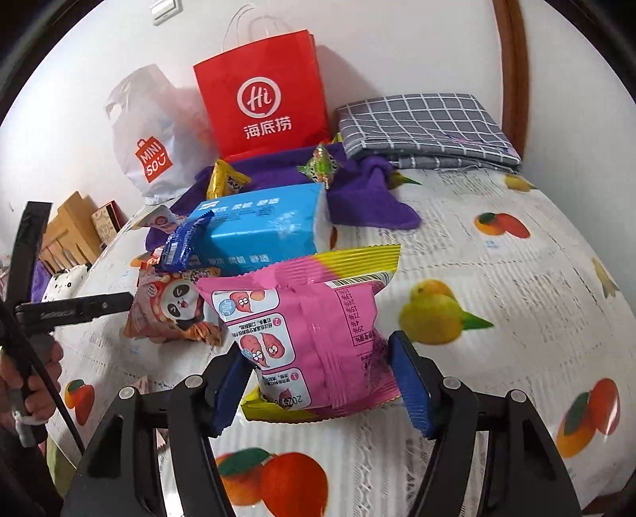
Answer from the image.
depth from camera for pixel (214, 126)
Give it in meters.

Maybe 0.401 meters.

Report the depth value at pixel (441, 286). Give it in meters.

Close to 0.194 meters.

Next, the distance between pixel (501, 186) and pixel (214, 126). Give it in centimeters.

Just about 54.2 centimeters.

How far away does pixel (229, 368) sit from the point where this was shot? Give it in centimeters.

Its depth is about 8.3 centimeters.

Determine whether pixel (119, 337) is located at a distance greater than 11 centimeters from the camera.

Yes.

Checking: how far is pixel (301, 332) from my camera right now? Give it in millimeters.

About 93 millimeters.

